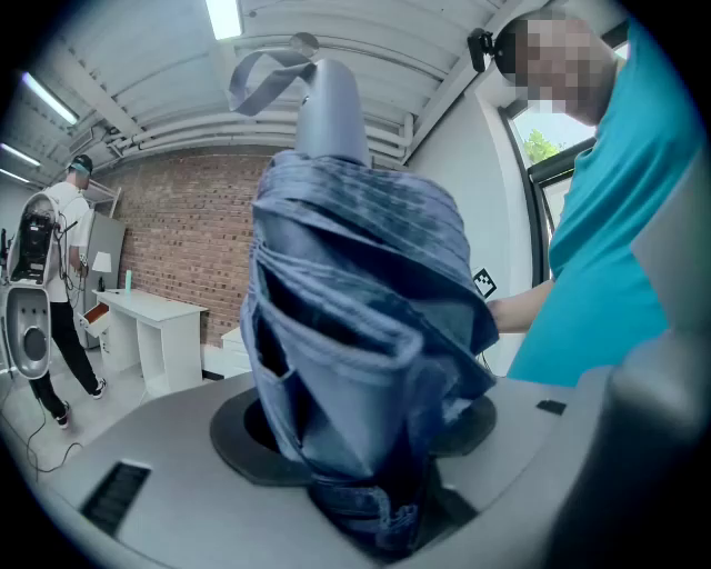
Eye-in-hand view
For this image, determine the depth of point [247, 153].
137 centimetres
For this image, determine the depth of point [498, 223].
74 centimetres
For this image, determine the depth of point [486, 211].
82 centimetres
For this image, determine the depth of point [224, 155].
131 centimetres
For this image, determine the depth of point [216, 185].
130 centimetres
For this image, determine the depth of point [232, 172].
134 centimetres
